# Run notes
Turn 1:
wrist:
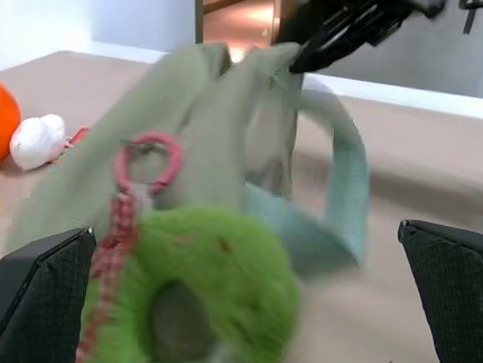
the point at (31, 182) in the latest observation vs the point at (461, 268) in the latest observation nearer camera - the point at (461, 268) in the latest observation
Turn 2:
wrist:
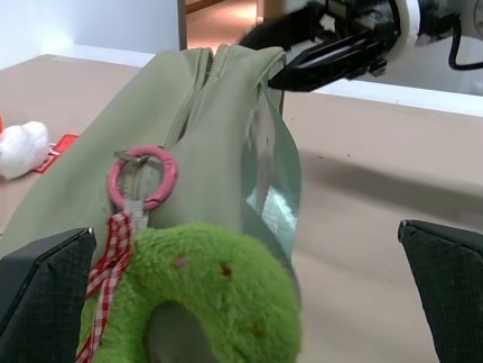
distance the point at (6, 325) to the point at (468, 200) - 43.2cm
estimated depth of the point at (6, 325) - 5.9cm
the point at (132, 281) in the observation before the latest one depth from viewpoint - 12.8cm
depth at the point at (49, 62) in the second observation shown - 80.4cm
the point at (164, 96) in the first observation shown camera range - 22.2cm
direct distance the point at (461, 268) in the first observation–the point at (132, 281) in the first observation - 8.7cm
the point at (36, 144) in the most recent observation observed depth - 43.0cm
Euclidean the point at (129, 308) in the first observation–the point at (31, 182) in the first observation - 34.7cm
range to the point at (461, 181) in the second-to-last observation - 45.3cm
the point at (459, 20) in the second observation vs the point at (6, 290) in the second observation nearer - the point at (6, 290) in the second observation
